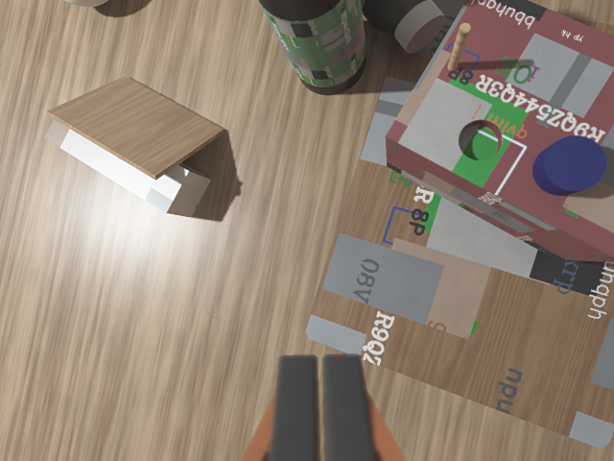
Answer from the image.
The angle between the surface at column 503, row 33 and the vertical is 90 deg.
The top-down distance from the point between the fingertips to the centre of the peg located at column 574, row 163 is 0.12 m.
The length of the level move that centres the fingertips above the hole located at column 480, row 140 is 0.11 m.
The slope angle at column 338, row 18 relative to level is 90 deg.
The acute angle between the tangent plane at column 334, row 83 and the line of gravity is 0 deg.
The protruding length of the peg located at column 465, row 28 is 0.04 m.
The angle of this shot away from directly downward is 12 deg.
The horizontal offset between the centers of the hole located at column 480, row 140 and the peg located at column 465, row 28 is 0.04 m.
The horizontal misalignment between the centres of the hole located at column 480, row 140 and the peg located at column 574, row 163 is 0.04 m.
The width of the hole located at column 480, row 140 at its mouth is 0.02 m.
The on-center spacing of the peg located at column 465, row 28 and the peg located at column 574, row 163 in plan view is 0.07 m.
